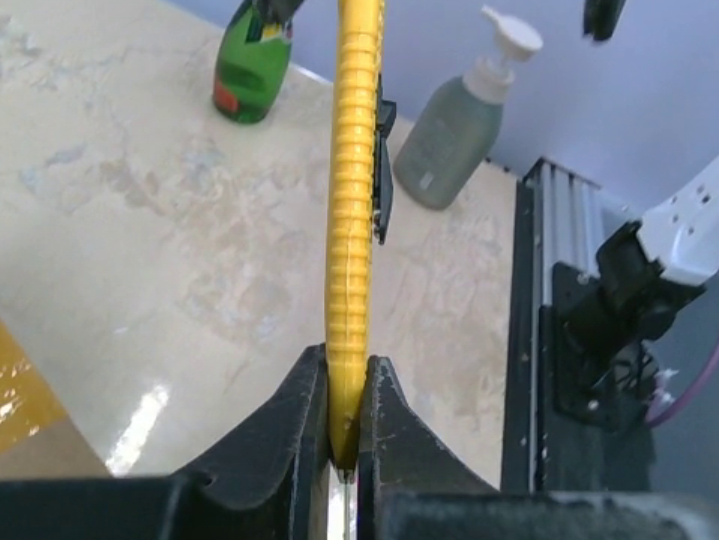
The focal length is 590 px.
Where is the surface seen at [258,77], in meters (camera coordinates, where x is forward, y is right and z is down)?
(0.581, -0.099, -0.191)

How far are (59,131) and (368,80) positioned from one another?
49.1cm

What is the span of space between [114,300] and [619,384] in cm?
48.2

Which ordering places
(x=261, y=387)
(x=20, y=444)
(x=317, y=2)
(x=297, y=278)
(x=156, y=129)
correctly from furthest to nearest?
(x=317, y=2), (x=156, y=129), (x=297, y=278), (x=261, y=387), (x=20, y=444)

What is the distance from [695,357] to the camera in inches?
26.79

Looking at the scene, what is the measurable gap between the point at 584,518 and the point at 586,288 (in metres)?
0.677

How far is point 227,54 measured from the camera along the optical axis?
571mm

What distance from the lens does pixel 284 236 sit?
0.554m

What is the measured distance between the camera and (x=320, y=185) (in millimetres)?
616

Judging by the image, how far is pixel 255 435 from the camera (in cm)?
9.1

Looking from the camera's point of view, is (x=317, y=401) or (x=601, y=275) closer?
(x=317, y=401)

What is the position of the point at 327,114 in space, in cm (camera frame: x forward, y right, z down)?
(69.4, -3.7, -18.4)

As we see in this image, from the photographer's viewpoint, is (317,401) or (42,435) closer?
(317,401)

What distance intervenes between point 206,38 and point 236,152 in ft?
0.624

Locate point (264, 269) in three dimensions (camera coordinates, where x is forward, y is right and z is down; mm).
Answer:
(522, -83, -1)

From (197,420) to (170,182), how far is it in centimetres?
23.1

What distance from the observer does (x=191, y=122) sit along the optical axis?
0.598 meters

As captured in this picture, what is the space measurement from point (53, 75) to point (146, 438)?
1.225ft

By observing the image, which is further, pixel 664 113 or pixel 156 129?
pixel 664 113

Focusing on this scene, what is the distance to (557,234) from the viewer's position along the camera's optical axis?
719 millimetres

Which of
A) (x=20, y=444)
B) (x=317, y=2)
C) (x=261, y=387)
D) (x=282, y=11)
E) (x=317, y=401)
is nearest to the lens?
(x=317, y=401)

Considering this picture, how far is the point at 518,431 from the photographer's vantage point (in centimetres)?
52.3

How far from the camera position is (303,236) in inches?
22.17
